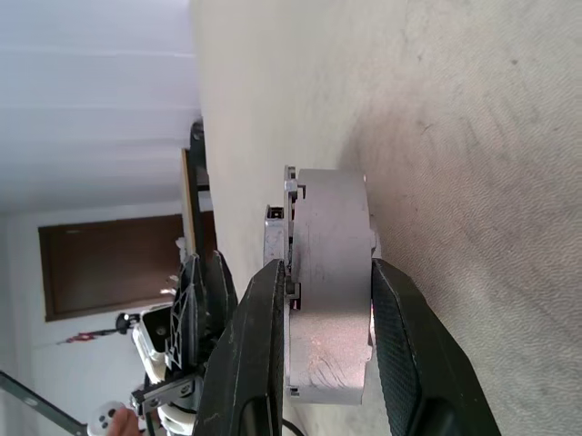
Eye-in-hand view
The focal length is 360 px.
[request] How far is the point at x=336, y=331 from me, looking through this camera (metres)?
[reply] 0.098 metres
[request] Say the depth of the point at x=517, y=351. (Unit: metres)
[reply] 0.092 metres
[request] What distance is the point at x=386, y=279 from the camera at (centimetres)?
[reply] 8.6 centimetres
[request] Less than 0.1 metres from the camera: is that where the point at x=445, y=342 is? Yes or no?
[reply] yes
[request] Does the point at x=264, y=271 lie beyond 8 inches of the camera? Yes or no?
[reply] no
